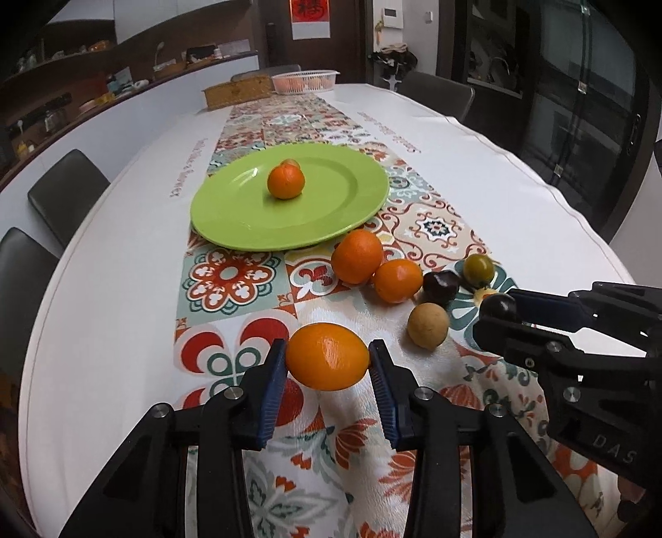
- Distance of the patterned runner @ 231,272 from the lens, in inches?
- approx. 8.1in
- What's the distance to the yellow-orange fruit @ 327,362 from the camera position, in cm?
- approx. 10.4cm
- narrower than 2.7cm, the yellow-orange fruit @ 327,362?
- no
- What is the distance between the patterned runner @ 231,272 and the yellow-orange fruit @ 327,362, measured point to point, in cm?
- approx. 13.8cm
